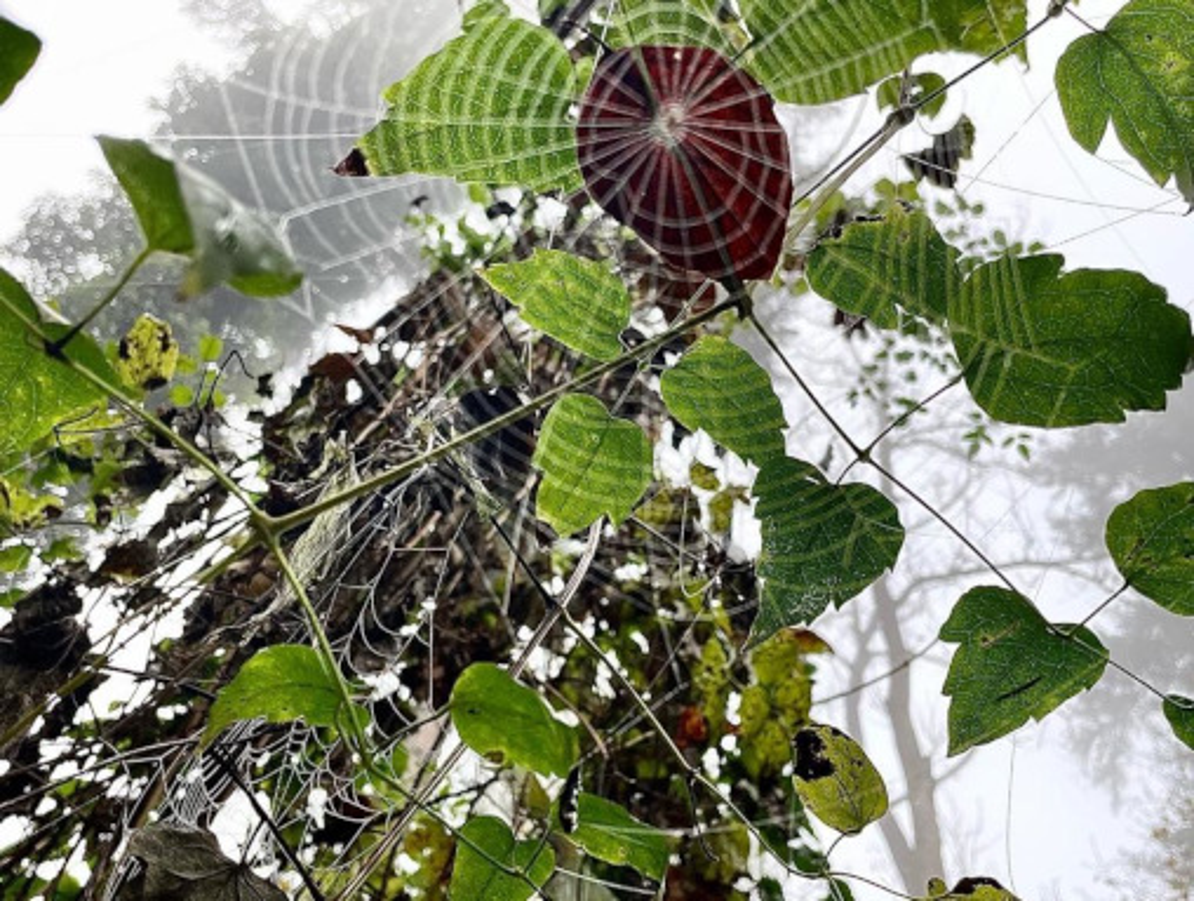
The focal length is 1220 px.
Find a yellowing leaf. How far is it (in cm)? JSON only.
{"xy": [837, 779], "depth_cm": 47.2}
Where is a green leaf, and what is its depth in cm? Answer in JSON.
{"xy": [483, 111], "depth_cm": 33.2}
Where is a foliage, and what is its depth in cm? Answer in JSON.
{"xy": [1011, 664], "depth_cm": 36.0}
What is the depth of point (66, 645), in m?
0.66
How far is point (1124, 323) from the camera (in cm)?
33.8
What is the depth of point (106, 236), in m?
0.62
